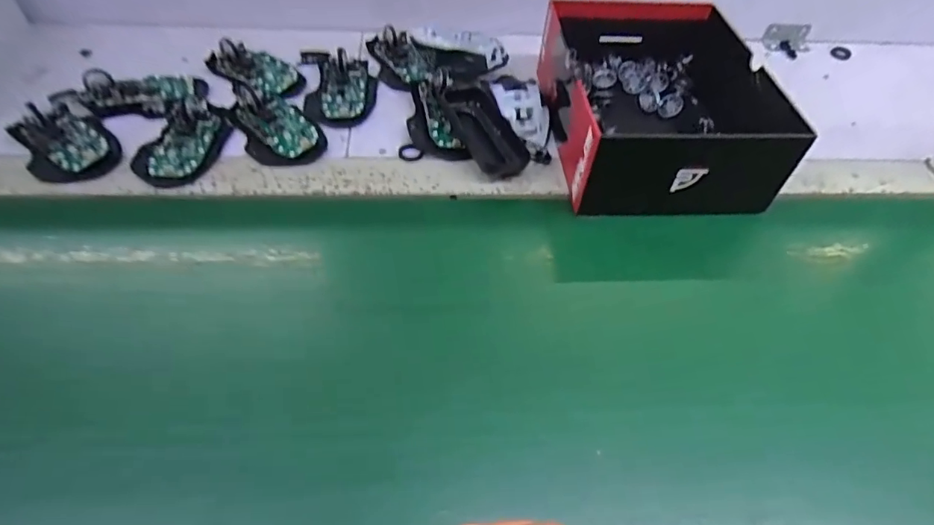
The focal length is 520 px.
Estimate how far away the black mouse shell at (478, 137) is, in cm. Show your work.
Edges: (453, 85), (515, 176)
Actual size ≈ 11.0 cm
Size in the image = √((515 − 453)² + (176 − 85)²) = 110 px
Depth = focal length × actual size ÷ size in the image = 520 × 11.0 ÷ 110 = 52.0 cm
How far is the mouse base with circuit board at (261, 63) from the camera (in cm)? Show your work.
Edges: (211, 51), (301, 89)
Actual size ≈ 10.8 cm
Size in the image = √((301 − 211)² + (89 − 51)²) = 98 px
Depth = focal length × actual size ÷ size in the image = 520 × 10.8 ÷ 98 = 57.3 cm
